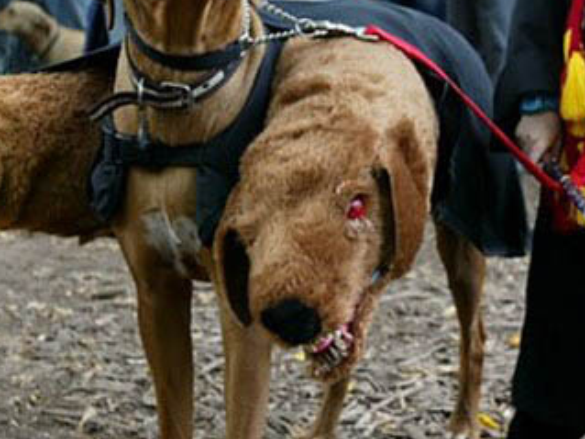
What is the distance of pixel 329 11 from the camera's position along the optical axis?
340 cm

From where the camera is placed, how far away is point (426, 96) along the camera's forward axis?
2857 mm

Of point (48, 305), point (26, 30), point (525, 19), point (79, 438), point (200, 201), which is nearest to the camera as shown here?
point (200, 201)

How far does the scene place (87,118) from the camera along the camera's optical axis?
3.25 m

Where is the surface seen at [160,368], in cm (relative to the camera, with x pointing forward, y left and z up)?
(333, 33, -37)

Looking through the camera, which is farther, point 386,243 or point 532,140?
point 532,140

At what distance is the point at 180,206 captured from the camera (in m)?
2.96

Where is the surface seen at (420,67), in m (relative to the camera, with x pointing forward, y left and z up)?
(3.09, -0.30, 0.36)

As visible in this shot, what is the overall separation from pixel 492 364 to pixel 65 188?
258 cm

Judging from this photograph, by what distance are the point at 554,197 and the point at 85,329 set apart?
112 inches

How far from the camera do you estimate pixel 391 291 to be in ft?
20.5

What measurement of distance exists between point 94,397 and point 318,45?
7.41ft

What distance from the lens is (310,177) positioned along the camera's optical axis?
98.8 inches

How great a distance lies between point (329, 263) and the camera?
243 centimetres

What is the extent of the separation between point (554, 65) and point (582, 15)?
167 millimetres

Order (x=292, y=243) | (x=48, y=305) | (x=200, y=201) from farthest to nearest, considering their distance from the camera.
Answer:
1. (x=48, y=305)
2. (x=200, y=201)
3. (x=292, y=243)

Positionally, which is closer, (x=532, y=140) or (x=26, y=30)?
(x=532, y=140)

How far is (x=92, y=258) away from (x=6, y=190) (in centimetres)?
386

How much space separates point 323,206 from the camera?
8.10 feet

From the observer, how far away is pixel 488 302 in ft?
20.4

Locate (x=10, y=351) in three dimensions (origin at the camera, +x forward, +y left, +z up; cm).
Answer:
(540, 114, -53)

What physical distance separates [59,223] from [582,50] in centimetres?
137

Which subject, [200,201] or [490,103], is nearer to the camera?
[200,201]
